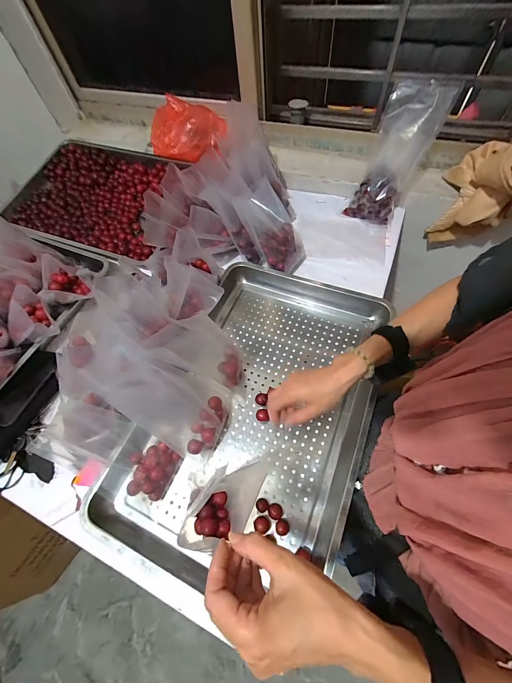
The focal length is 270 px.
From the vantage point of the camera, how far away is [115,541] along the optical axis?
41.4 centimetres

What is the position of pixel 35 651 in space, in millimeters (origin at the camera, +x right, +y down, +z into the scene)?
(-858, 1208, 1055)

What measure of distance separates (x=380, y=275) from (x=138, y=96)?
0.987 meters

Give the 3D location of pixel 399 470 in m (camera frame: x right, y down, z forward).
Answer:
(0.164, 0.147, 0.308)

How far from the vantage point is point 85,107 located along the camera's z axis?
1.005 metres

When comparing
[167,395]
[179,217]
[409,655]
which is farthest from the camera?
[179,217]

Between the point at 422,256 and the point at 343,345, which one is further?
the point at 422,256

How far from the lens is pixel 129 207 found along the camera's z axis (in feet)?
2.716

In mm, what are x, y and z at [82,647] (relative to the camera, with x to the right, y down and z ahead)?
(-671, 1186, 1047)

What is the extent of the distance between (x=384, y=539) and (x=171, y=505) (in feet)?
1.098

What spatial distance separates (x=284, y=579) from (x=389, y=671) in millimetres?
87

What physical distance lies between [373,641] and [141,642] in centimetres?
135.5

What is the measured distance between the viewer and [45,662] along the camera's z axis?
1042 mm

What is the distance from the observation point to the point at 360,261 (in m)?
0.693

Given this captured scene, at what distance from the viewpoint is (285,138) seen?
845 mm

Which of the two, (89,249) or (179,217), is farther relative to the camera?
(89,249)

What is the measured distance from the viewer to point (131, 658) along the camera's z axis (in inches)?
39.82

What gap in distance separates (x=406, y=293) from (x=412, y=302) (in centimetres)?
5.0

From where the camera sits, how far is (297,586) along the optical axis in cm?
21.4

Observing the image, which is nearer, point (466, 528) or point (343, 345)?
point (466, 528)

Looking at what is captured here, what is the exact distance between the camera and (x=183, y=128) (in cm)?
78.9

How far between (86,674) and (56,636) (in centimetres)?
18.6

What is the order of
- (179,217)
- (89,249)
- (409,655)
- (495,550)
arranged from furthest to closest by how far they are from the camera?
(89,249), (179,217), (409,655), (495,550)
